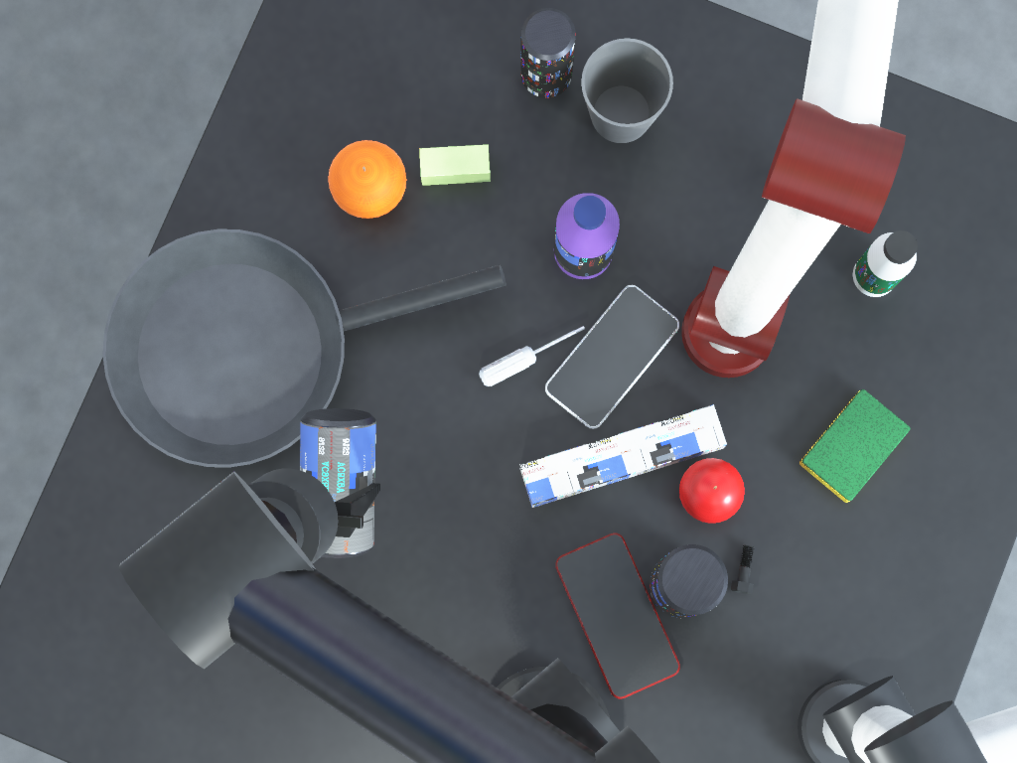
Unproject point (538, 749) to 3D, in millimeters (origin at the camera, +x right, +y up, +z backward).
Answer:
(21, -256, -1368)

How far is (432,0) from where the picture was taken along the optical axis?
2045mm

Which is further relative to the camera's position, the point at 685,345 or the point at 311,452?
the point at 685,345

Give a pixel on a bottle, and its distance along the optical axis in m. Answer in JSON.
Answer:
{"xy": [586, 235], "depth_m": 1.860}

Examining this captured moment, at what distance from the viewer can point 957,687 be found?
1.94 meters

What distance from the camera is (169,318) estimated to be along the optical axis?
199.3 centimetres

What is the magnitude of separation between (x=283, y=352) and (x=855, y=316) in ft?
1.91

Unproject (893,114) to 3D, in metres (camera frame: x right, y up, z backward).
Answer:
(0.397, 0.275, -2.026)

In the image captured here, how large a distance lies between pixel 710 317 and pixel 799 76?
33.0 centimetres

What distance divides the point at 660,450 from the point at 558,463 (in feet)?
0.33

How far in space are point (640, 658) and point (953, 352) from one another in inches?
17.50

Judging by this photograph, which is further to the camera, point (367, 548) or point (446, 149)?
point (446, 149)

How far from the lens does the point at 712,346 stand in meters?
1.95

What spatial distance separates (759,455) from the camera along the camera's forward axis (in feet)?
6.48

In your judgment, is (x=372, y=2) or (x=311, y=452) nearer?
(x=311, y=452)

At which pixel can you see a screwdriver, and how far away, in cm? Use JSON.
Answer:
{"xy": [515, 362], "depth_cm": 197.0}

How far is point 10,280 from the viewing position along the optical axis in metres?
2.92

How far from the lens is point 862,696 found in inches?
67.88

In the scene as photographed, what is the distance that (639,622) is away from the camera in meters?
1.94
